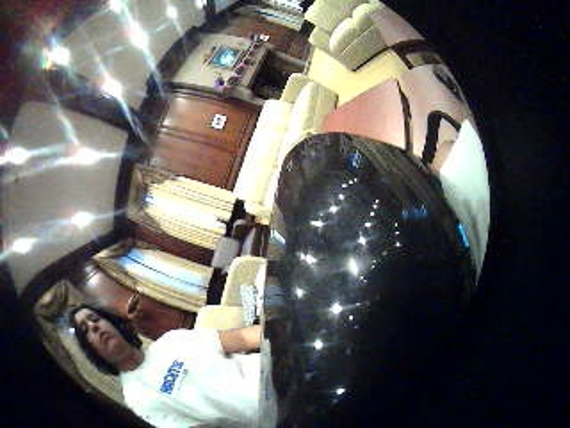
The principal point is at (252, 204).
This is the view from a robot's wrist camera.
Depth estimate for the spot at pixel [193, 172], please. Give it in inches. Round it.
129in.
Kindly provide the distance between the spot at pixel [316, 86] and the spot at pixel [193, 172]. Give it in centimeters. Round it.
311cm.
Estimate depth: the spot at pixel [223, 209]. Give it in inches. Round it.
133in.
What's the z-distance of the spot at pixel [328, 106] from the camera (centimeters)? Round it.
122cm.
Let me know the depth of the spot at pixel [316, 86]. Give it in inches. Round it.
46in.
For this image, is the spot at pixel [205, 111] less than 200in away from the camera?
Yes.
